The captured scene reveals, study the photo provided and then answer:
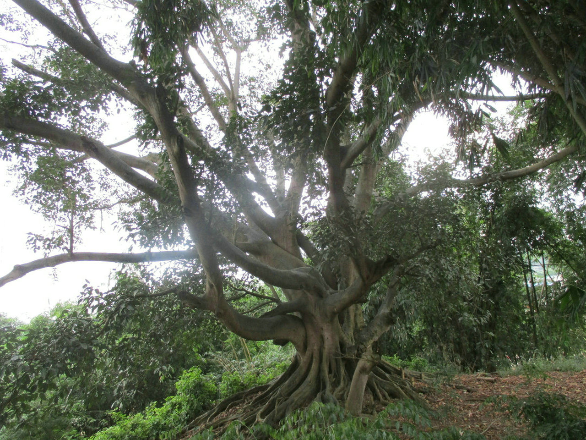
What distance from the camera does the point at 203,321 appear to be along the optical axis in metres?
6.73

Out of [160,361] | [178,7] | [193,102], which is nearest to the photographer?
[178,7]

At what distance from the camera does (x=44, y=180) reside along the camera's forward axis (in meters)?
5.64

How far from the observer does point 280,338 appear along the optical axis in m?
6.33

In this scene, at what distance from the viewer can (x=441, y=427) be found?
485 cm

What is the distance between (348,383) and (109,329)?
3.52m

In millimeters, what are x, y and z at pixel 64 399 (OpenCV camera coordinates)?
(-3941, 3103, 7113)

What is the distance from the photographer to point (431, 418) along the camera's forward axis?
511 cm

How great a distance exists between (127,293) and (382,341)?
7486 mm

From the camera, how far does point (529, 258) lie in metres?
9.96

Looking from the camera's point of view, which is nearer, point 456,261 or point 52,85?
point 52,85

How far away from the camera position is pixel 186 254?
5.44 metres

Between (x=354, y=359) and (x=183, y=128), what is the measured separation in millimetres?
4404

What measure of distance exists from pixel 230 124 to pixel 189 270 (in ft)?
7.59

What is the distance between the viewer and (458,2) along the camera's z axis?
12.0ft

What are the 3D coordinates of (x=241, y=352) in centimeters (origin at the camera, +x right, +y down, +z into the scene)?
(-163, 423, 1316)

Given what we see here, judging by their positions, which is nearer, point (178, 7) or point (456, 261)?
point (178, 7)

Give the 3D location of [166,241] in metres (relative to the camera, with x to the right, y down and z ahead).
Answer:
(-1.70, 0.29, 5.52)

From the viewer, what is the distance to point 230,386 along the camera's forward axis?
27.0 ft

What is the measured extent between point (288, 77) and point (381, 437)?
4050 millimetres

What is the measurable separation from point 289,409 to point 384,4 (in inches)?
203

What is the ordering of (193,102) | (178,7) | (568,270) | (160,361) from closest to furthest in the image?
(178,7) → (160,361) → (193,102) → (568,270)

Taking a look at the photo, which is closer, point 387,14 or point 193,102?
point 387,14
